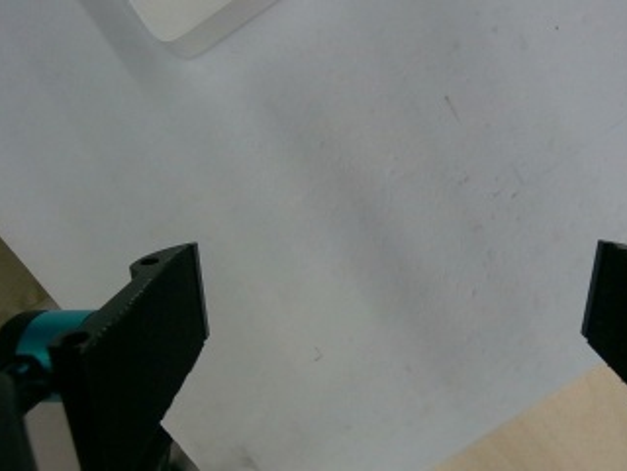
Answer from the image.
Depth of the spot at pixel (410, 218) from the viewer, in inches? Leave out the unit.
9.1
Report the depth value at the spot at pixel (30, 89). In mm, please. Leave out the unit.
224
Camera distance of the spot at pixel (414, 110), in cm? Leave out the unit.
22.2
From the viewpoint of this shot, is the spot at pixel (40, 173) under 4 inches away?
No
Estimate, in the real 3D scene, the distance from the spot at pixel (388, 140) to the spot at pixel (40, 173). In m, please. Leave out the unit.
0.182
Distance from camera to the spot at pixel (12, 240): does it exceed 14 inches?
No
